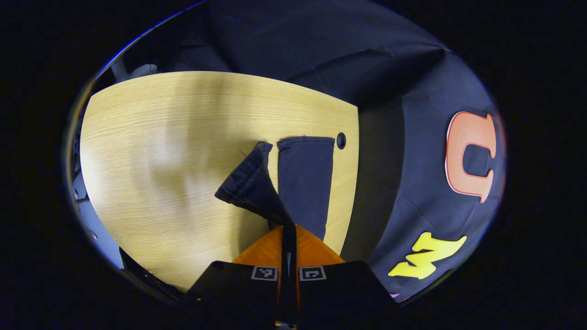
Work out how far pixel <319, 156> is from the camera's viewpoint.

Roughly 366mm

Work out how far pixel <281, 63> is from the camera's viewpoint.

Roughly 457mm

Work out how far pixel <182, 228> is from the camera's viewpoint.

Roughly 179mm

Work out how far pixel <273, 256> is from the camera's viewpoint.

Roughly 84mm

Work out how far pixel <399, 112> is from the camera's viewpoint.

Roughly 340mm

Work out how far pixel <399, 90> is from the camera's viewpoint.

Roughly 318mm

